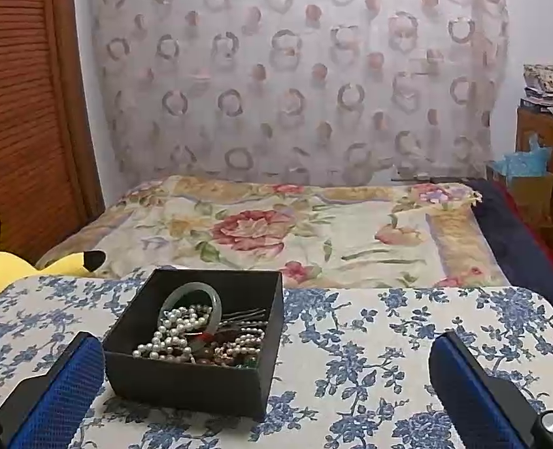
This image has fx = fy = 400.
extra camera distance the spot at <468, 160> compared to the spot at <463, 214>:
2.8 ft
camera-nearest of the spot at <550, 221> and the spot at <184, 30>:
The spot at <550, 221>
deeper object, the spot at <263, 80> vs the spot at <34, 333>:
The spot at <263, 80>
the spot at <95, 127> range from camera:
7.2 ft
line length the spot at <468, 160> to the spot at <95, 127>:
7.2 ft
